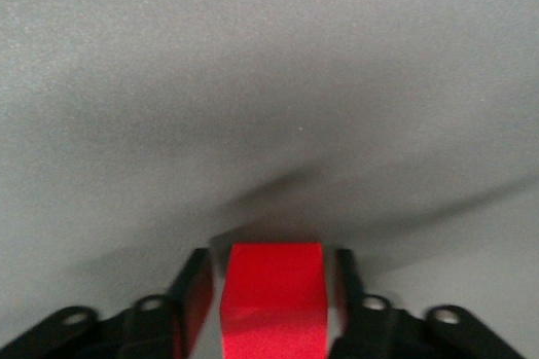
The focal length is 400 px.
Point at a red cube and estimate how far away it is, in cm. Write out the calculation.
Position in the image: (275, 304)
Edges: (220, 311), (327, 311)
Size in the image = 327 − 220 = 107 px
Actual size ≈ 3.3 cm
Distance = focal length × actual size / size in the image = 400 × 3.3 / 107 = 12.3 cm
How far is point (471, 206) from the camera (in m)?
0.150
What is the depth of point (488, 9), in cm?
12.6
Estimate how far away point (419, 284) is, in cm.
16.2
